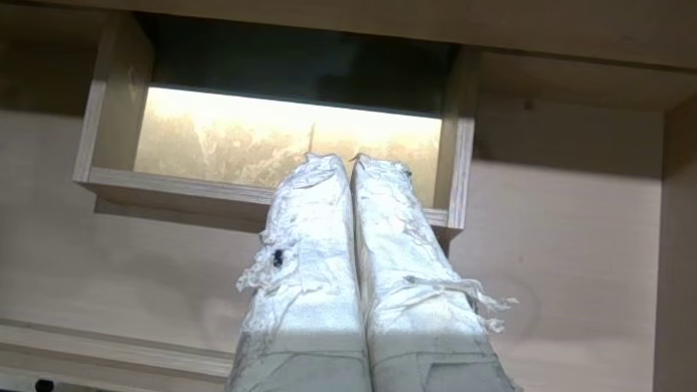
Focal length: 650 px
Query: Estimate depth: the spot at pixel (443, 114).
1: 37.3 cm 2: 79.7 cm
Result: 2
Query: At what distance from the camera does the drawer located at (46, 255) appear?
1: 161.9 cm 2: 74.4 cm
Result: 2
Query: Say the depth of the spot at pixel (228, 133).
1: 201.9 cm 2: 320.9 cm 3: 79.9 cm 4: 127.0 cm
Result: 3
Query: ok so the spot at pixel (558, 24) and the spot at pixel (12, 281), which one is further away from the camera in this shot
1: the spot at pixel (558, 24) 2: the spot at pixel (12, 281)
Result: 2
Query: How far is the spot at pixel (292, 124) from where the picture was taken?
1: 32.8 cm 2: 125.8 cm 3: 51.3 cm 4: 80.4 cm
Result: 4
Query: distance from the drawer located at (46, 255) to the spot at pixel (228, 133)?
1: 43.5 cm 2: 26.2 cm
Result: 2
Query: Please report the distance between the lens and the spot at pixel (537, 227).
1: 77.3 cm 2: 131.8 cm
Result: 1
